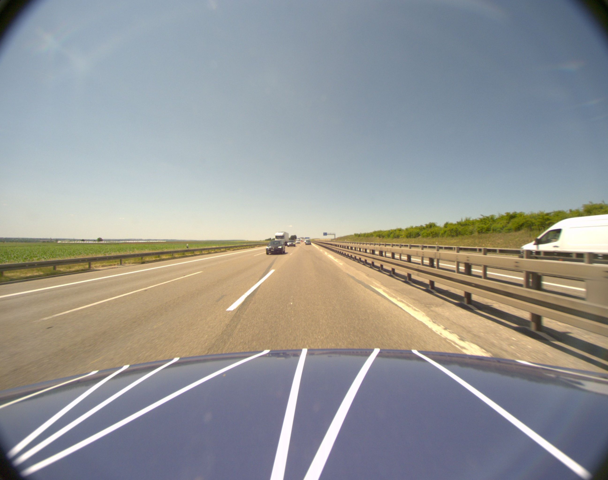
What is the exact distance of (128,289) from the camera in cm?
805

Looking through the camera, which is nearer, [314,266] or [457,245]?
[314,266]

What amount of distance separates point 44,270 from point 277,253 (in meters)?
17.8

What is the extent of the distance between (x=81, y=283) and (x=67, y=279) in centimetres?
213

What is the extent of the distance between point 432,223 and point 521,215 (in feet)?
79.3

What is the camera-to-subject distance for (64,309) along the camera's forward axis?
18.5 ft

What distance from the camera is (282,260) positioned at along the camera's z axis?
17.9 m

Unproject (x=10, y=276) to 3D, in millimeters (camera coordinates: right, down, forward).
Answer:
(-14204, 1665, 10300)

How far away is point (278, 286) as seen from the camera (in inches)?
309

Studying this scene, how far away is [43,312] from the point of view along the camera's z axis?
5438 mm

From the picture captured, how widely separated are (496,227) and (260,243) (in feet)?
165

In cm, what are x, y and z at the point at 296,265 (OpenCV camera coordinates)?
(-60, 150, 1386)

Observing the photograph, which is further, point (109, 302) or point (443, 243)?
point (443, 243)

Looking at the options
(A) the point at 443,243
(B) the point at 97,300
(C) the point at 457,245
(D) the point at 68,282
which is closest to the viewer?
(B) the point at 97,300

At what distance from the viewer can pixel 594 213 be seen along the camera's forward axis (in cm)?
2353

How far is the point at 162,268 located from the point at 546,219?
1692 inches

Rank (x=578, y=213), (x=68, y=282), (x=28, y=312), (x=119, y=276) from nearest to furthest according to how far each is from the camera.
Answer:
(x=28, y=312), (x=68, y=282), (x=119, y=276), (x=578, y=213)

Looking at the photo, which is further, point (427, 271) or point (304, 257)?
point (304, 257)

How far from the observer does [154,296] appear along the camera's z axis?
22.3 feet

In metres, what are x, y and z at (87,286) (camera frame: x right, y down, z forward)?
(-8.88, 1.79, 8.70)

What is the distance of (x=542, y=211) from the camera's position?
30.8 metres

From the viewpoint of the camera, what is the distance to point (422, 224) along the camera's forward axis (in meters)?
60.6

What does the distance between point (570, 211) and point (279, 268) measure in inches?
1586
